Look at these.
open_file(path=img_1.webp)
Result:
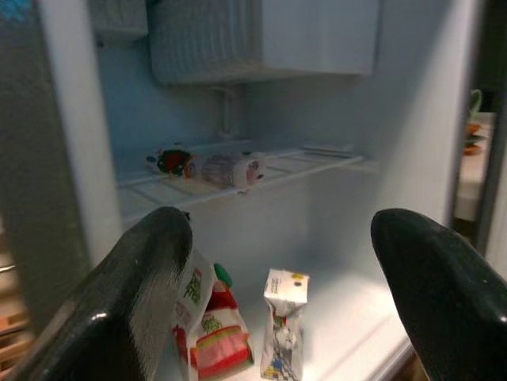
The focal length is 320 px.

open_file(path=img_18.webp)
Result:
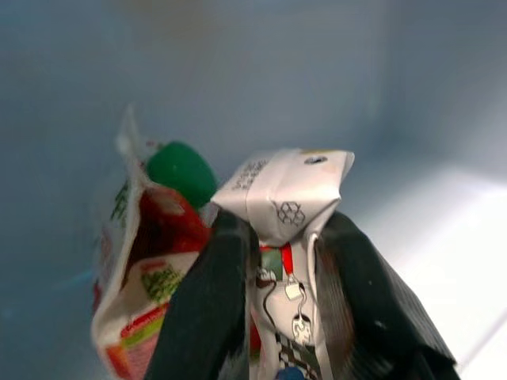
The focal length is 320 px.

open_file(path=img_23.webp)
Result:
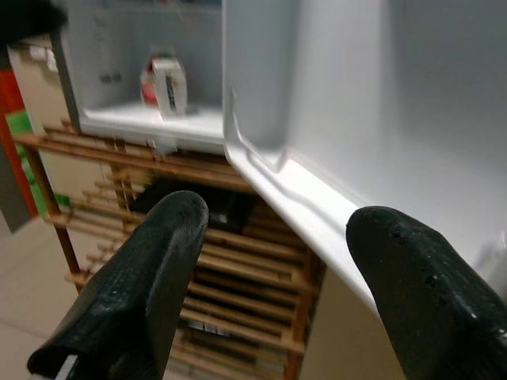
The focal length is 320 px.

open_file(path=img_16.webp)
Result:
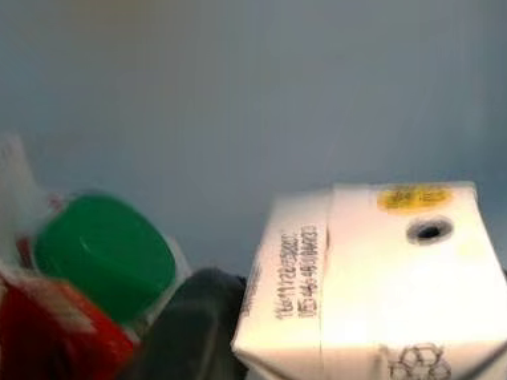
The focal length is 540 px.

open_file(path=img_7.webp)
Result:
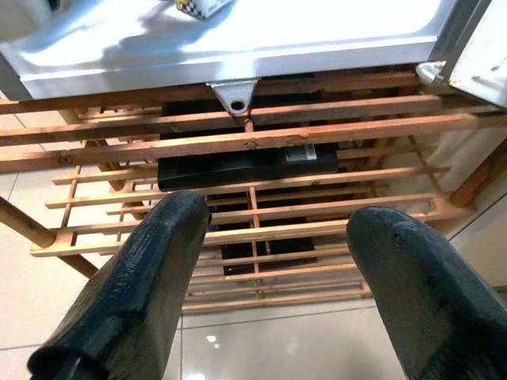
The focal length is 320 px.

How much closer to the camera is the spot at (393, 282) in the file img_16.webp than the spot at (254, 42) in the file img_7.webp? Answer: 21.2 cm
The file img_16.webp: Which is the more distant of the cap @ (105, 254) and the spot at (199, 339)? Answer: the cap @ (105, 254)
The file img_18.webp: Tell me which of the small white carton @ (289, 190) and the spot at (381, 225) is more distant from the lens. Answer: the spot at (381, 225)
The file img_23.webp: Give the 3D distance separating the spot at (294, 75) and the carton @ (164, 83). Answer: about 34.0 cm
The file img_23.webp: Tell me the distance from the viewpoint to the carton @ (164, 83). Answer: about 59.1 cm
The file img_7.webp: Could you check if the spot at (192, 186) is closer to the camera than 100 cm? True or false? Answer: true
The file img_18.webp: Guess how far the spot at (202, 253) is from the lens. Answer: about 7.1 cm
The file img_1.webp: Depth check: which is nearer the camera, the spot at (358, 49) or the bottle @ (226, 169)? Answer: the bottle @ (226, 169)
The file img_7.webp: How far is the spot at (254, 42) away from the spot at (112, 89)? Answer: about 13.6 cm
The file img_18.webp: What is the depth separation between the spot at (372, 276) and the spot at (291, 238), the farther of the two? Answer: about 2.2 cm
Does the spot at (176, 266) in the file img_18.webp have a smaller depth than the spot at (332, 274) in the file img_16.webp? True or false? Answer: false
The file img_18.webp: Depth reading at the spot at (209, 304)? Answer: about 6.1 cm
